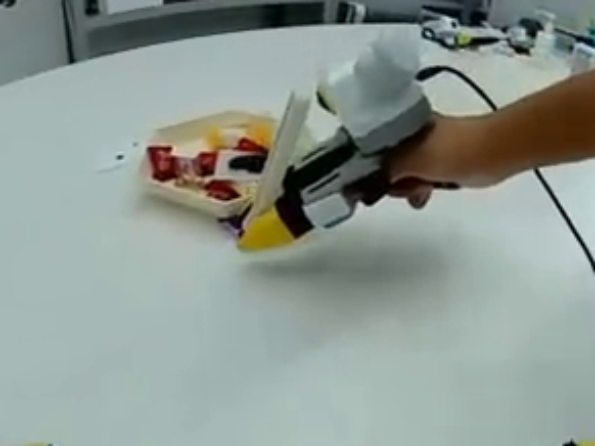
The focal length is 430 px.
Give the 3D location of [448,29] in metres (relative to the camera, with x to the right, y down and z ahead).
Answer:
(0.458, -0.606, 1.184)

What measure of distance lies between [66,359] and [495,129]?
14.31 inches

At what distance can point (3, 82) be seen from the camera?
2.05 meters

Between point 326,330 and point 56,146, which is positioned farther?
point 56,146

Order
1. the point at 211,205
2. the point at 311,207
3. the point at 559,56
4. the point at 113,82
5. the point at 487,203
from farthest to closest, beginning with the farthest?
the point at 559,56 > the point at 113,82 > the point at 487,203 > the point at 211,205 > the point at 311,207

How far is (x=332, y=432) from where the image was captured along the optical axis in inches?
9.86

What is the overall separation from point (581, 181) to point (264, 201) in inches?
20.40

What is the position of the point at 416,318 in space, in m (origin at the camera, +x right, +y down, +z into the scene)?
(0.095, 0.076, 0.333)

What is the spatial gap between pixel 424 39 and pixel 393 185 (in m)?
1.11

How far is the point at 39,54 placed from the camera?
2.12 m

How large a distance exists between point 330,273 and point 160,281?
0.15 metres

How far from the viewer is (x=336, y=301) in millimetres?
344

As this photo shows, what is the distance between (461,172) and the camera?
0.31 metres

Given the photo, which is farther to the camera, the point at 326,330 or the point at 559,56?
the point at 559,56

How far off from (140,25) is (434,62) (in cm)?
197.2

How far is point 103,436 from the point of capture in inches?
9.23

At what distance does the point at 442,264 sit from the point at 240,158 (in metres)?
0.23

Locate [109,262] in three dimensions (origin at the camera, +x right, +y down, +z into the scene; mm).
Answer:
(-172, 34, 367)

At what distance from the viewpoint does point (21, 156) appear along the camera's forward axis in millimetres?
536

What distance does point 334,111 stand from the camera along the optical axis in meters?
0.31

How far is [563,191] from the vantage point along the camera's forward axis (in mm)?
530

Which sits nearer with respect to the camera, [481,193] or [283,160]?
[283,160]

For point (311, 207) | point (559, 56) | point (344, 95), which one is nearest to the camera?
point (344, 95)
